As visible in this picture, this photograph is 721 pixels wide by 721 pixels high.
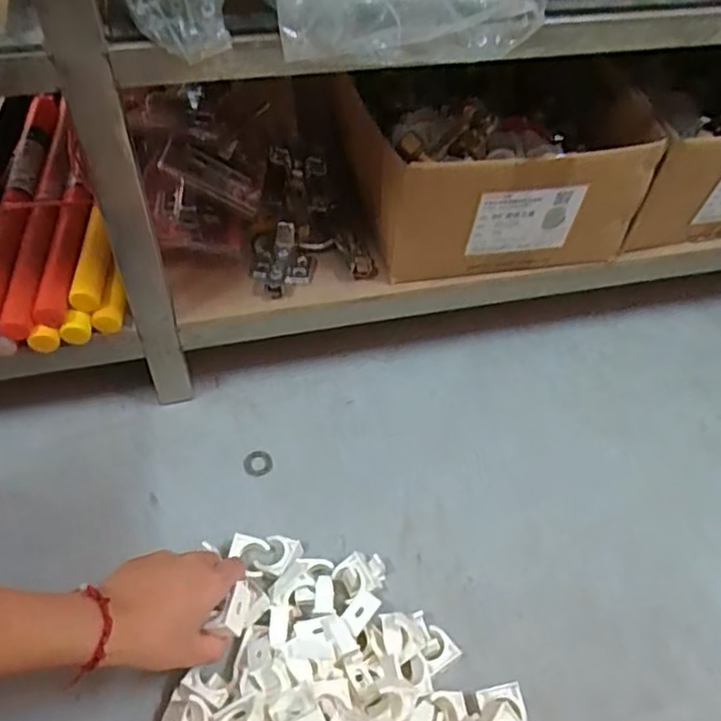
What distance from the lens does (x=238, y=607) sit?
441mm

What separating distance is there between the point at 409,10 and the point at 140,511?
1.404 feet

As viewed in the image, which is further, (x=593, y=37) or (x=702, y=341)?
(x=702, y=341)

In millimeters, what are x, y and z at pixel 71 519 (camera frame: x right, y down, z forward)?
(-240, 132, 533)

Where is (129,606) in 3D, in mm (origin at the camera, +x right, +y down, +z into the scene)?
(-136, 144, 379)

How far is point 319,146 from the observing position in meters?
0.66

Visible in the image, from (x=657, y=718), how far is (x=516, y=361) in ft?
1.05

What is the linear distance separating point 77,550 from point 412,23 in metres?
0.45

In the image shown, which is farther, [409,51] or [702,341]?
[702,341]

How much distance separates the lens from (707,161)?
53.3cm

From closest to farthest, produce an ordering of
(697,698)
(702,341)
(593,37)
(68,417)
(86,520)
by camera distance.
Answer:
(593,37), (697,698), (86,520), (68,417), (702,341)

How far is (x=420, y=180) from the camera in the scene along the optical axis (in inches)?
19.24

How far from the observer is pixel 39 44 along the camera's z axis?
33.9cm

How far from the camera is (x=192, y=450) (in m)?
0.58

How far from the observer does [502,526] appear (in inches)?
21.71

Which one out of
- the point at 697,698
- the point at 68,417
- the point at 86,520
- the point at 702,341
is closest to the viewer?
the point at 697,698

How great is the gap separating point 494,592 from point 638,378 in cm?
27.1

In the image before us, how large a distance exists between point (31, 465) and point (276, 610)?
255mm

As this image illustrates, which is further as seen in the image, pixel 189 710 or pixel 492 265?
pixel 492 265

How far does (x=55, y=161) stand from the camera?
57.2 cm

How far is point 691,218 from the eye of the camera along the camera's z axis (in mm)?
587

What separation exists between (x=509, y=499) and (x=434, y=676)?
161mm

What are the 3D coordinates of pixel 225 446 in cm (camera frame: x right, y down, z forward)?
(-12.2, 7.8, 58.8)
